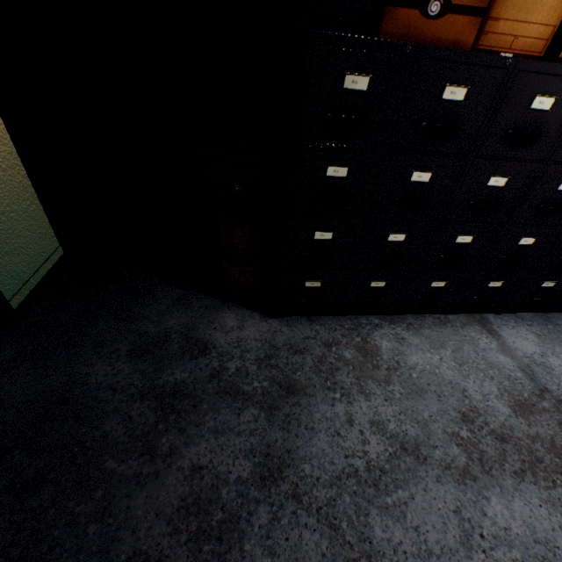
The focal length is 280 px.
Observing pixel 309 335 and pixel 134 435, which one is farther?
pixel 309 335

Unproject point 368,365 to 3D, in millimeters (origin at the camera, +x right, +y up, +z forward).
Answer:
(476, -461, 1529)

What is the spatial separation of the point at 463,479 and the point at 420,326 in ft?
2.79

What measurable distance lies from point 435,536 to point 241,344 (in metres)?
1.10

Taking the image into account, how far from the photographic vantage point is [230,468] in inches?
43.1

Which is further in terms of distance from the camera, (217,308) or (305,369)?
(217,308)

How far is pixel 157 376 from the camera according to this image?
1.37 metres

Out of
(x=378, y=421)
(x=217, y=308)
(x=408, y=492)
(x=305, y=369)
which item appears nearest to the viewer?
(x=408, y=492)

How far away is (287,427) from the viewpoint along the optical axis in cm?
124

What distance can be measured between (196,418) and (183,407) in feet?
0.28

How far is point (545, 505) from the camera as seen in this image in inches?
43.2

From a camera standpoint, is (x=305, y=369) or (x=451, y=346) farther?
(x=451, y=346)

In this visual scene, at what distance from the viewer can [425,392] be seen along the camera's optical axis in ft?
4.71

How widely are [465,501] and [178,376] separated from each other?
1.31m

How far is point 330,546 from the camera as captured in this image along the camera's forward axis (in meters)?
0.95

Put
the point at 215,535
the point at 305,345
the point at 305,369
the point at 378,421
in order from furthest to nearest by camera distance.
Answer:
the point at 305,345
the point at 305,369
the point at 378,421
the point at 215,535

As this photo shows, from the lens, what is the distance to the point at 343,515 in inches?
39.9

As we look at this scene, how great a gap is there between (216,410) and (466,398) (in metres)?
1.25

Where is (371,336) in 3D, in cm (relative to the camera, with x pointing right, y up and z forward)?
(54, -34, 169)

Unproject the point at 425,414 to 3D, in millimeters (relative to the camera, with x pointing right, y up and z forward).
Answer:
(689, -639, 1341)

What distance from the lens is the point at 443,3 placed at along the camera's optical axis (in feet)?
3.23

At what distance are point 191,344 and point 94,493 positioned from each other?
2.27ft

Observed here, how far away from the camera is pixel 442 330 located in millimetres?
1792
